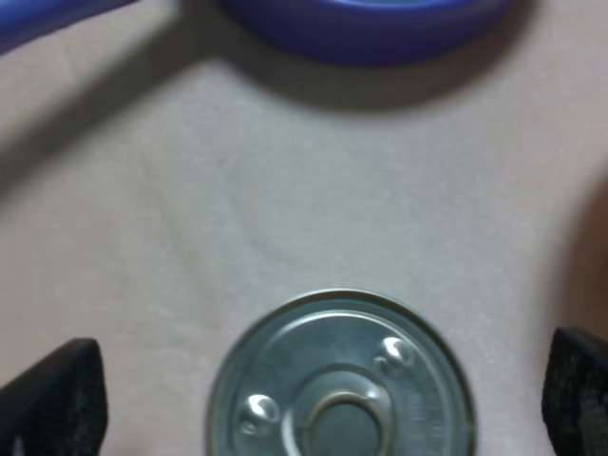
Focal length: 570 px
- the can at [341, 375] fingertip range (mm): 22
